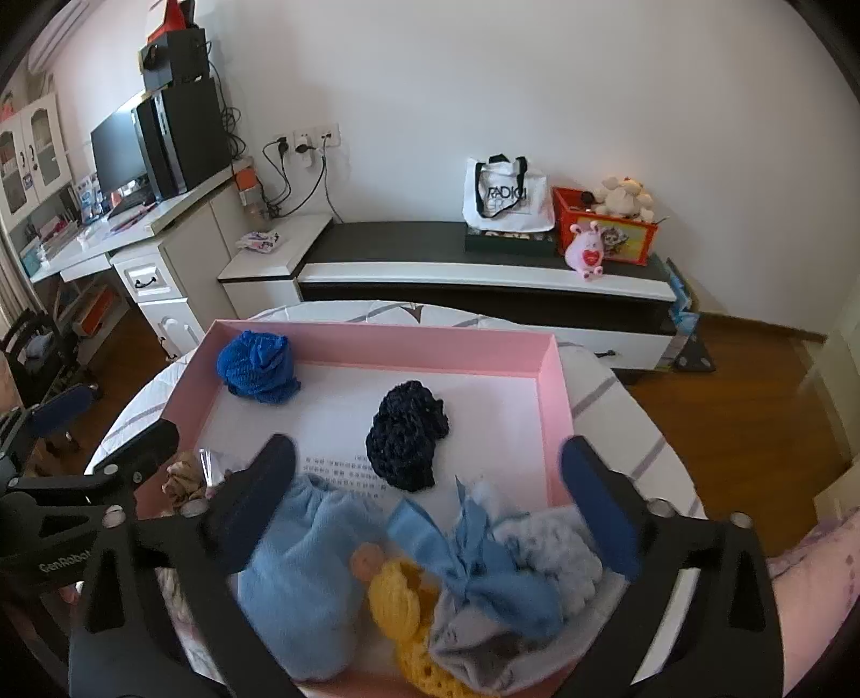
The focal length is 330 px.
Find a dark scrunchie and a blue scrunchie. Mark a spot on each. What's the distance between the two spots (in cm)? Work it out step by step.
Dark scrunchie: pixel (409, 442), depth ≈ 20.6 cm
Blue scrunchie: pixel (257, 365), depth ≈ 22.7 cm
Gap in the image plane ≈ 12.5 cm
Depth gap = 22.7 - 20.6 = 2.1 cm
Distance = √(gap in the image plane² + depth gap²) = √(12.5² + 2.1²) = 12.7 cm
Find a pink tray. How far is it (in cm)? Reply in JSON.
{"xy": [377, 352], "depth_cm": 26.9}
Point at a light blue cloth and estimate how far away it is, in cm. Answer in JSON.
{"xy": [301, 559], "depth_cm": 12.2}
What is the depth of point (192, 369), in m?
0.233
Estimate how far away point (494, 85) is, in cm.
82.8
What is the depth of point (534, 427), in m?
0.237
